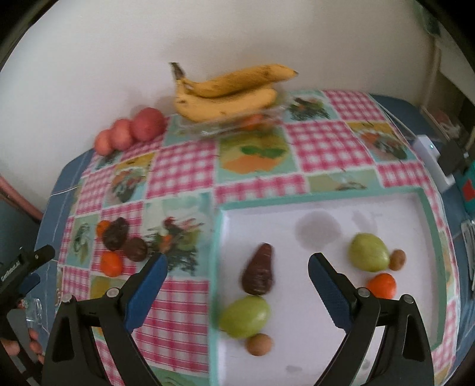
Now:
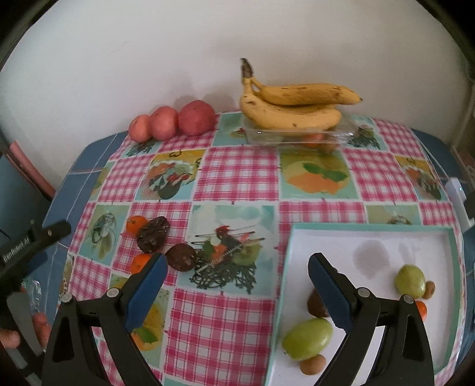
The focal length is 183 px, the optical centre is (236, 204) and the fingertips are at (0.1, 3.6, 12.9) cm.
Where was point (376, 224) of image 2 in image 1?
[319, 194]
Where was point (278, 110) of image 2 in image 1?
[211, 102]
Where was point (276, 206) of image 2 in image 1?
[212, 192]
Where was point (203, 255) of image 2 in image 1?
[154, 245]
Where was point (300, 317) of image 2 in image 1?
[236, 295]
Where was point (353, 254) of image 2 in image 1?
[295, 228]
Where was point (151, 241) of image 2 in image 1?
[114, 240]
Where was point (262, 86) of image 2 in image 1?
[194, 83]
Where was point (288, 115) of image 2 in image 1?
[218, 105]
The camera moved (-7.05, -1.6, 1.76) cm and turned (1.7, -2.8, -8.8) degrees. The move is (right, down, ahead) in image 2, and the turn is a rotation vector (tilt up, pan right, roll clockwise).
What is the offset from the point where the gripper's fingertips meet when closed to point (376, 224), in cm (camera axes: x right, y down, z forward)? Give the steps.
Match in image 1: (319, 194)
Lens distortion: too large to triangulate
Depth by eye ≈ 17.0 cm
Right of the camera ≈ 16.6 cm
Down from the camera ≈ 2.4 cm
Offset = (right, down, depth) - fingertips = (16.6, 2.4, 17.0) - (0.1, 3.6, 12.9) = (16.5, -1.2, 4.1) cm
Is that point where the fingertips would close? no
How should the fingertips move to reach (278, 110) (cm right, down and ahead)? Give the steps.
Match in image 1: (211, 102)
Lens distortion: too large to triangulate
Depth by eye ≈ 24.7 cm
Right of the camera ≈ 6.4 cm
Down from the camera ≈ -14.3 cm
Offset = (right, down, depth) - fingertips = (6.4, -14.3, 24.7) - (0.1, 3.6, 12.9) = (6.3, -17.9, 11.8) cm
Is that point where the fingertips would close? no
